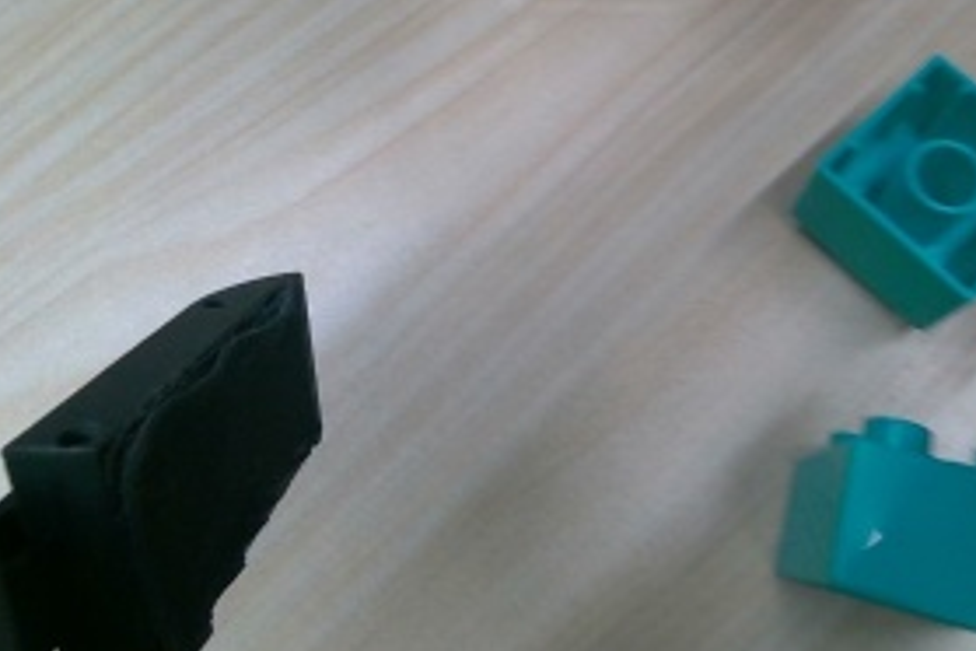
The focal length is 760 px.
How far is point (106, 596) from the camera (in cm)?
6.1
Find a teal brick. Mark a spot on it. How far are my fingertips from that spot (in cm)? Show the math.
Where the fingertips would meet: pixel (651, 320), depth ≈ 11.4 cm
Teal brick: pixel (935, 540), depth ≈ 10.3 cm
Ahead = object depth - fingertip depth = 10.3 - 11.4 = -1.1 cm
Right of the fingertips ≈ 3.8 cm
Down from the fingertips ≈ 3.0 cm
Distance = sqrt(ahead^2 + right^2 + down^2) = sqrt((-1.1)^2 + 3.8^2 + 3.0^2) = 5.0 cm
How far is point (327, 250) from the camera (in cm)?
14.2
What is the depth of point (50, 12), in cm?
16.1
